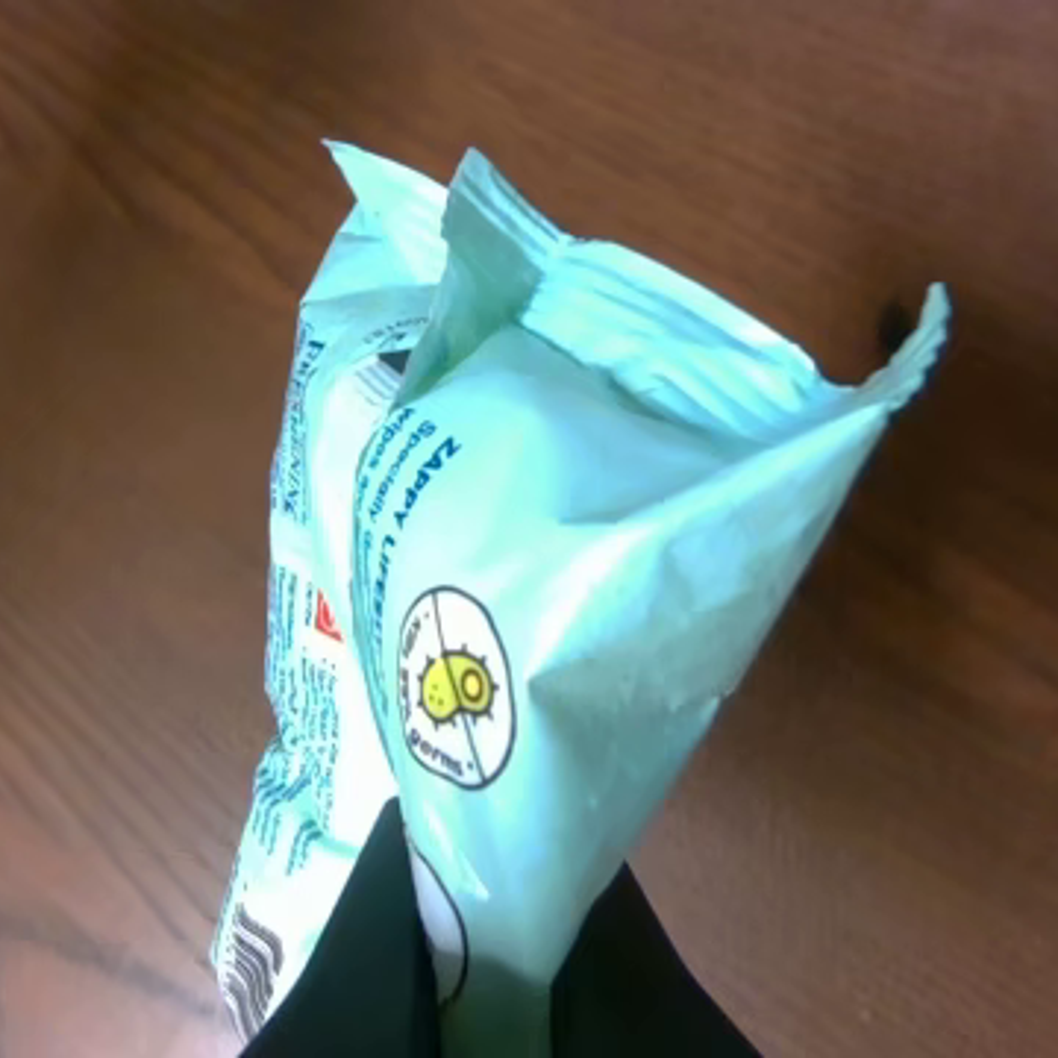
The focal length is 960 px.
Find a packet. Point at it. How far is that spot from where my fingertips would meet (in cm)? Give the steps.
Where the fingertips would meet: pixel (465, 875), depth ≈ 9.5 cm
Packet: pixel (609, 454), depth ≈ 6.7 cm
Ahead = object depth - fingertip depth = 6.7 - 9.5 = -2.8 cm
Right of the fingertips ≈ 1.0 cm
Down from the fingertips ≈ -4.0 cm
Straight-line distance = sqrt(ahead^2 + right^2 + down^2) = sqrt((-2.8)^2 + 1.0^2 + (-4.0)^2) = 5.0 cm
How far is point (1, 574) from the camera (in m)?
0.324
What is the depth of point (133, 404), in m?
0.326
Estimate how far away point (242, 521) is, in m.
0.304
